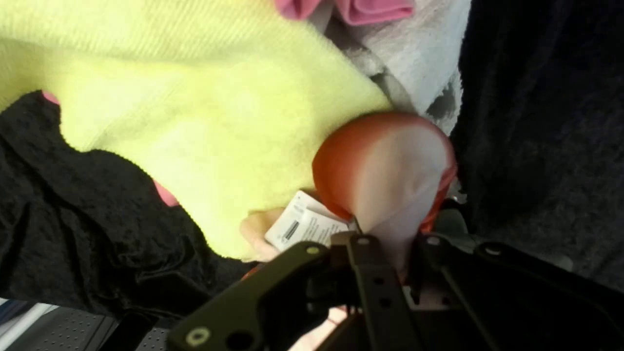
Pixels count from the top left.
Operator: For this image, determine the depth of the yellow cloth near x=194, y=117.
Robot: Close to 6.8 in.
Operator: If I'm looking through this camera, how far away is the spot at pixel x=87, y=240?
Robot: 14.4 in from the camera.
Operator: Distance of the spot at pixel x=455, y=108 from the lens?
Robot: Estimated at 7.5 in.
Operator: distance camera the spot at pixel x=565, y=65
Robot: 8.5 in.
Operator: the spot at pixel x=421, y=95 vs the spot at pixel x=607, y=46, which is further away
Robot: I'd go with the spot at pixel x=607, y=46.
Operator: I'm wondering how far the spot at pixel x=565, y=65 is from the yellow cloth near x=194, y=117.
Robot: ~8.6 in
Operator: Which is further into the scene, the spot at pixel x=223, y=245 or the spot at pixel x=274, y=184?
Robot: I'd go with the spot at pixel x=223, y=245.
